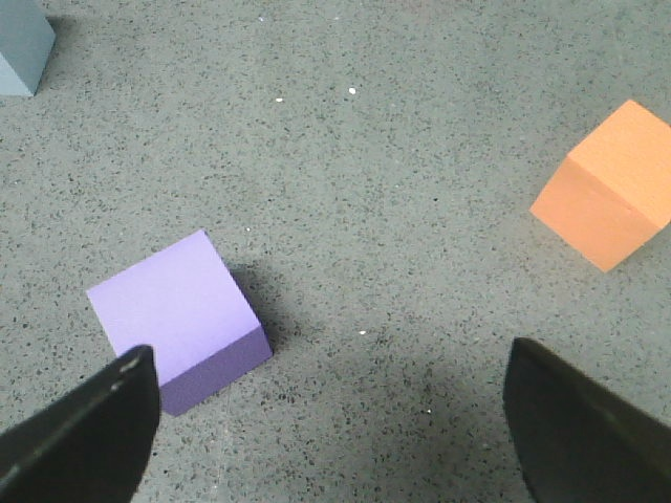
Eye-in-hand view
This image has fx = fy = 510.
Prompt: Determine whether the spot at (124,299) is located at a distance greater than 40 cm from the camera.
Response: No.

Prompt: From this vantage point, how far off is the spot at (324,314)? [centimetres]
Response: 30.3

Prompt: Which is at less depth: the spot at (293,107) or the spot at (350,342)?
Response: spot at (350,342)

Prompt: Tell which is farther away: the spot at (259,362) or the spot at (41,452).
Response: spot at (259,362)

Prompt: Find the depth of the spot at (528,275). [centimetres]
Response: 31.6

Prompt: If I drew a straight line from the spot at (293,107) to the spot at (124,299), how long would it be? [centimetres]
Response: 18.9

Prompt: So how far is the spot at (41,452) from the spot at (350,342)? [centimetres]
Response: 23.0

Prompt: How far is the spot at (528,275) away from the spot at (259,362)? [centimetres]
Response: 16.9

